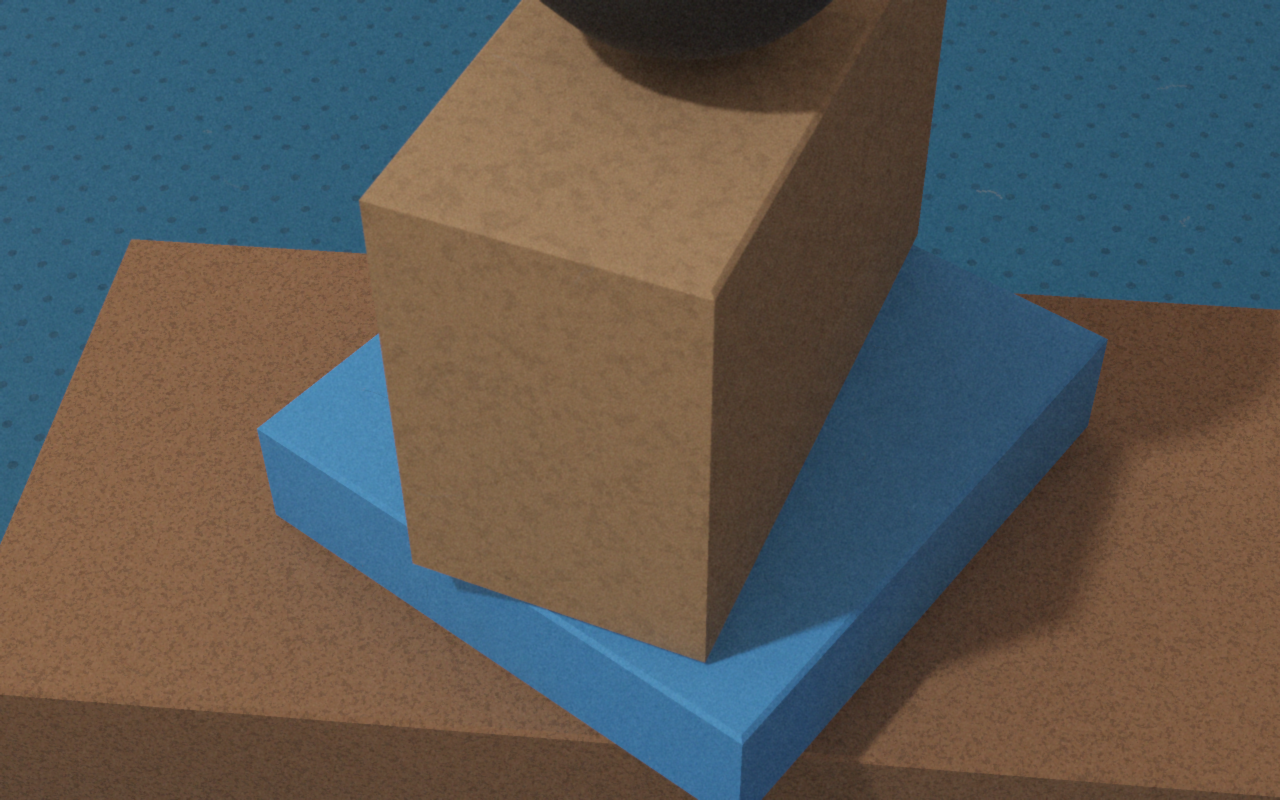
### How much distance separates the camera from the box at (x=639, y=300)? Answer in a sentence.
The image puts the box at (x=639, y=300) at a depth of 24.2 cm.

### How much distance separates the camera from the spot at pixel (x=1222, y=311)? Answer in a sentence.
The image puts the spot at pixel (x=1222, y=311) at a depth of 37.8 cm.

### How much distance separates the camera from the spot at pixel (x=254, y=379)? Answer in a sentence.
The image puts the spot at pixel (x=254, y=379) at a depth of 36.7 cm.

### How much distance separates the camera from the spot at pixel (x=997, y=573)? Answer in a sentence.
The image puts the spot at pixel (x=997, y=573) at a depth of 33.3 cm.

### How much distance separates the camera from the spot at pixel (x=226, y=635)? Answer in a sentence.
The image puts the spot at pixel (x=226, y=635) at a depth of 32.5 cm.

